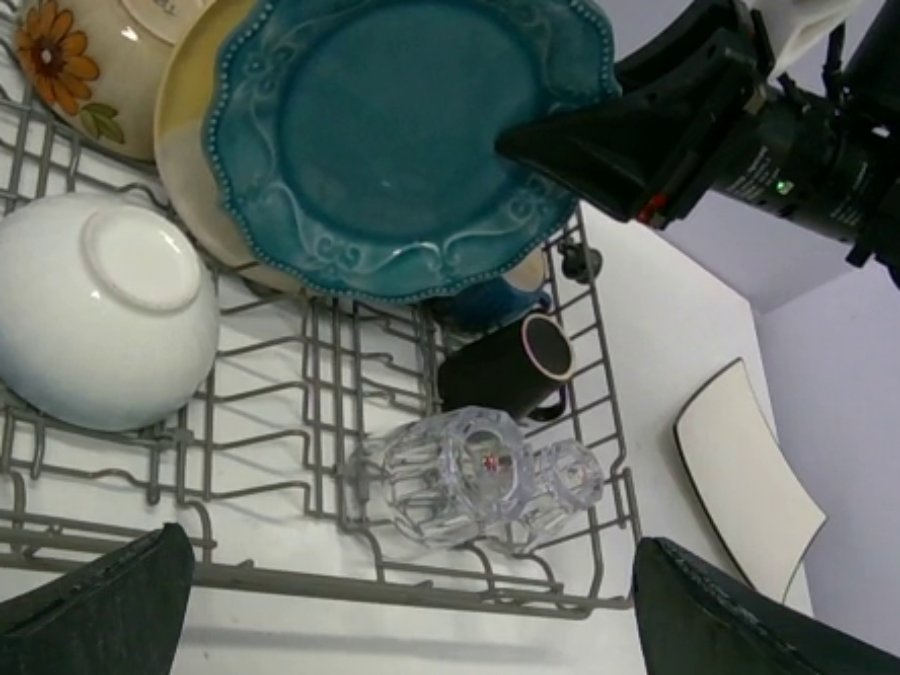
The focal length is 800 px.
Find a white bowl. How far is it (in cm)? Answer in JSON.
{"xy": [90, 309], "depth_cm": 34.1}
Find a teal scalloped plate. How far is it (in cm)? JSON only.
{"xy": [369, 86], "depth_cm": 37.8}
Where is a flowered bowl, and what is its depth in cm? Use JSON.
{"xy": [100, 25], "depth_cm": 40.3}
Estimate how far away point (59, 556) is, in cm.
36.8
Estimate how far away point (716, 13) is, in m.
0.372
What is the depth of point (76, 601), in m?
0.105
